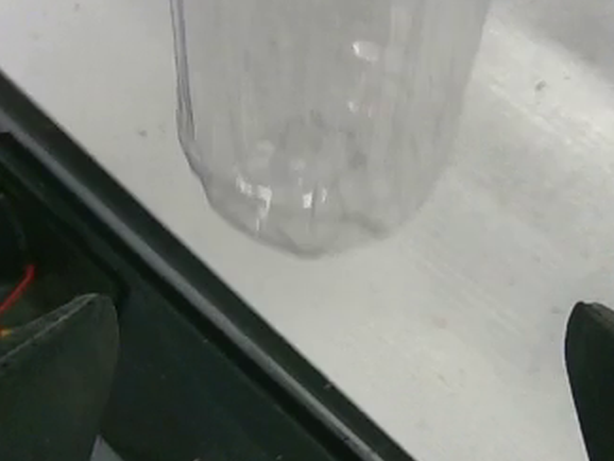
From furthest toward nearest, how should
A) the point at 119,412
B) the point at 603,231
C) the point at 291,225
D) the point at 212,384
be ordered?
the point at 119,412 → the point at 212,384 → the point at 291,225 → the point at 603,231

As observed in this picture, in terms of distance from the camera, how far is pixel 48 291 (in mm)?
461

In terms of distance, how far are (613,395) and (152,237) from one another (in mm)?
313

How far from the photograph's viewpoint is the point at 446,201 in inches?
11.29

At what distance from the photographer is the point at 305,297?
34.7cm

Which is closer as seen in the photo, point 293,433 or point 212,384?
point 293,433

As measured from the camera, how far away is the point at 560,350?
276 millimetres

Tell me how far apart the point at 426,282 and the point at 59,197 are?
23.8cm

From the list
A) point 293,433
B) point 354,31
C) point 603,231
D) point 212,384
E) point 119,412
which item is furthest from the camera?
point 119,412

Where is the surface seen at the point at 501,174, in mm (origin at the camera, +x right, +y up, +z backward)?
(72, 21, -270)

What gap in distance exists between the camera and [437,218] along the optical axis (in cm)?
29.2

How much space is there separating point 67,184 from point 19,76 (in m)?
0.067

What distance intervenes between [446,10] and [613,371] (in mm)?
177

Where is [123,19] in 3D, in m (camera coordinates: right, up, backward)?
(-0.089, 0.103, -0.366)

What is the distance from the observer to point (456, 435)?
31.7 centimetres

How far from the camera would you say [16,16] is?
0.416m

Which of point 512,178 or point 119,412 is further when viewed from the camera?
point 119,412

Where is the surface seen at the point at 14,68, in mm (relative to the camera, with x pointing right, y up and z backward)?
(-166, 92, -432)

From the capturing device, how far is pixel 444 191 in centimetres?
28.6

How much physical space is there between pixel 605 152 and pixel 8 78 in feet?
1.118

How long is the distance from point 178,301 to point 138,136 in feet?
0.294

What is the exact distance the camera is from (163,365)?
42.4cm

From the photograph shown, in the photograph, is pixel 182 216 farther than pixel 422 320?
Yes
